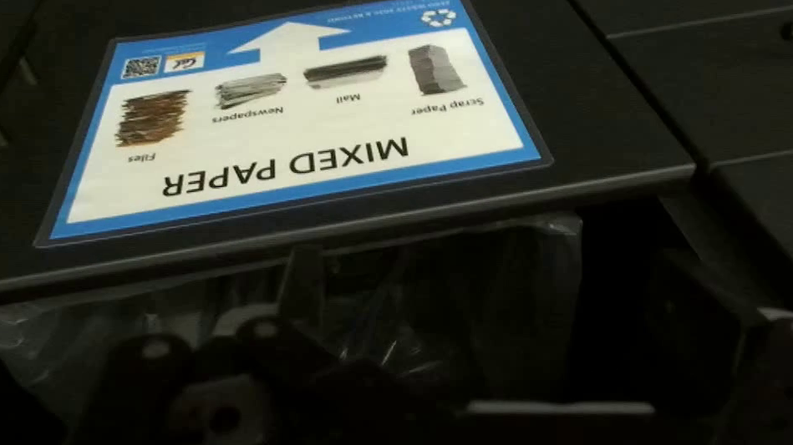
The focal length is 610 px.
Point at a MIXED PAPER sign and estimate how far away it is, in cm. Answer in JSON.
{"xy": [302, 121], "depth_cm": 39.4}
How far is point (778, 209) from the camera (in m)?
0.304
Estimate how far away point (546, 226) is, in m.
0.380
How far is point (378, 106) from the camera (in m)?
0.398
